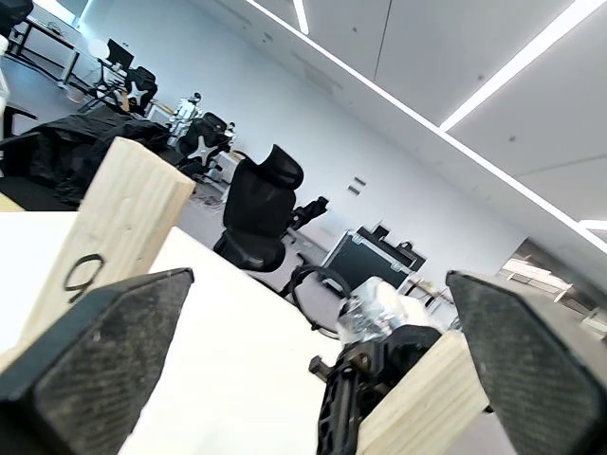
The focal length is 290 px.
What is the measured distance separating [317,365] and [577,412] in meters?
0.18

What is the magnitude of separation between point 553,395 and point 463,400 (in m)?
0.12

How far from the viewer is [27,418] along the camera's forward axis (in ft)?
0.14

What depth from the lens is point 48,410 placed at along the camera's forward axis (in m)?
0.05

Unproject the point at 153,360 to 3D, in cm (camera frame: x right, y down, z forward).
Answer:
(-4.2, 2.9, 7.5)

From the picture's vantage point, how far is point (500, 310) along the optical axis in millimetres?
69

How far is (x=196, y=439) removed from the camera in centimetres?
29.7

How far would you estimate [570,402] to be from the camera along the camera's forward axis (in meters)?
0.05

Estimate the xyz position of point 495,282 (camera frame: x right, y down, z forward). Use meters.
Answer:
(0.047, 0.008, 0.074)

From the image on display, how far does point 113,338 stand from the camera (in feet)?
0.20

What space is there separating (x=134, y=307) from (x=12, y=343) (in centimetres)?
32.4

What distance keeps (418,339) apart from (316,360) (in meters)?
0.08

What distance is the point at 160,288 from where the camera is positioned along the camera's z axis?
0.259 ft

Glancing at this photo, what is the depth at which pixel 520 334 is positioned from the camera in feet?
0.20

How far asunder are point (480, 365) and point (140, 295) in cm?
8.9

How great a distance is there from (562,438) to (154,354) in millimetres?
91

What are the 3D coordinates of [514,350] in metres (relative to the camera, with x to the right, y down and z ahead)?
(0.044, 0.022, 0.063)

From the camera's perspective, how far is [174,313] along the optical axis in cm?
8.7
